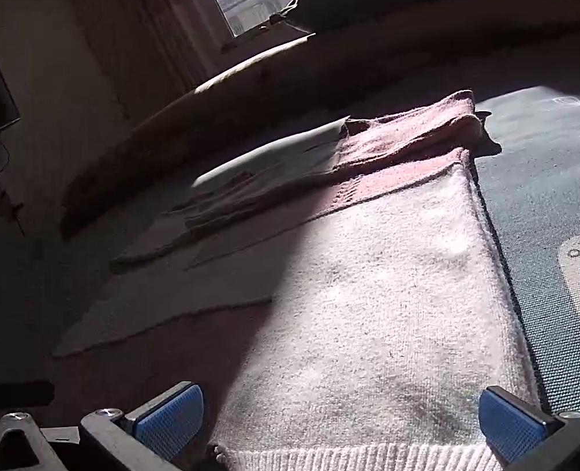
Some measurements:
the spot at pixel [184, 85] distance from lens (feet) ... 8.9
farther target (the spot at pixel [287, 309], the spot at pixel [494, 85]) ... spot at pixel [494, 85]
distance between the spot at pixel [184, 85] and the spot at pixel [494, 85] (feet) ... 8.3
distance from camera to the spot at pixel [484, 366] (feet) ... 0.5
farther object (the spot at pixel [231, 48] | the spot at pixel [164, 132]) ... spot at pixel [231, 48]
the spot at pixel [167, 164] distance from viewpoint (feet) ... 4.3
Distance (the spot at pixel [231, 48], the spot at pixel [164, 132]) (feet) ... 5.5
